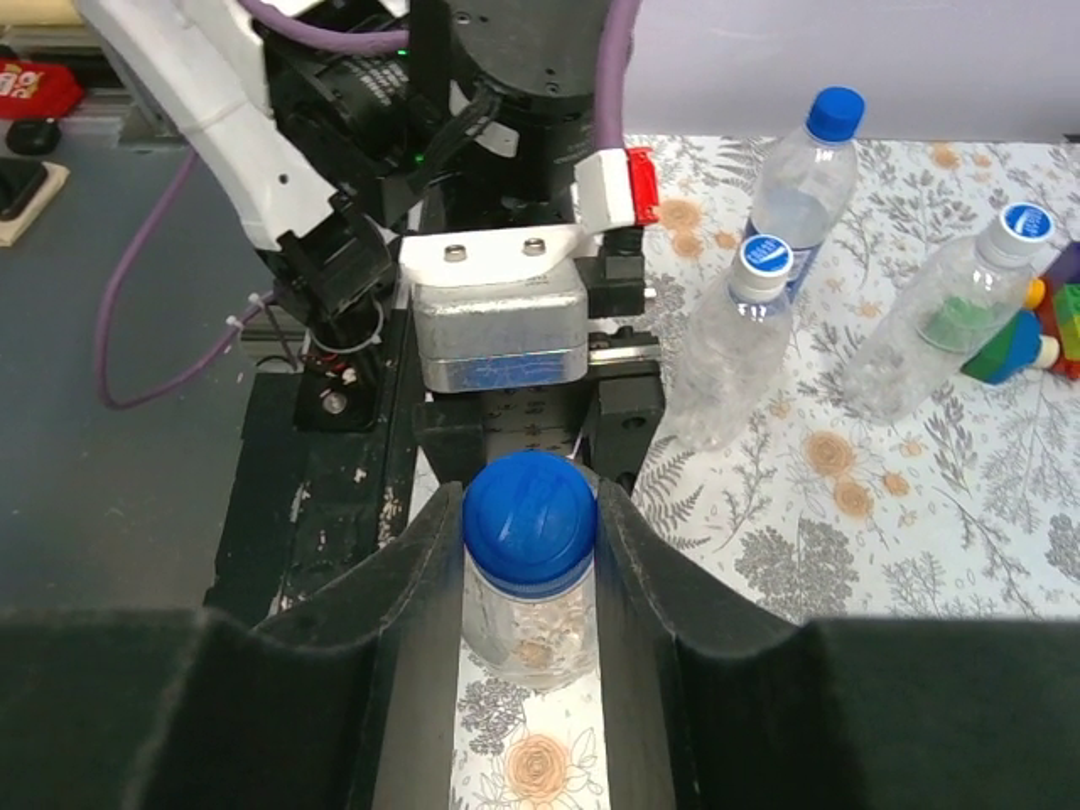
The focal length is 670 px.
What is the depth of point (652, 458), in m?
0.538
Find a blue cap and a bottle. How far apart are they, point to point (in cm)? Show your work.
Blue cap: at (530, 505), depth ~ 13.9 cm
Bottle: at (969, 287), depth ~ 40.9 cm
Offset in the image plane ~ 28.6 cm
Depth offset = 40.9 - 13.9 = 27.0 cm
Straight-line distance = sqrt(offset in the image plane**2 + depth offset**2) = sqrt(28.6**2 + 27.0**2) = 39.3 cm
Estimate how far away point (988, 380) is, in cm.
56.4
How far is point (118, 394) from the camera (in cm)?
57.4
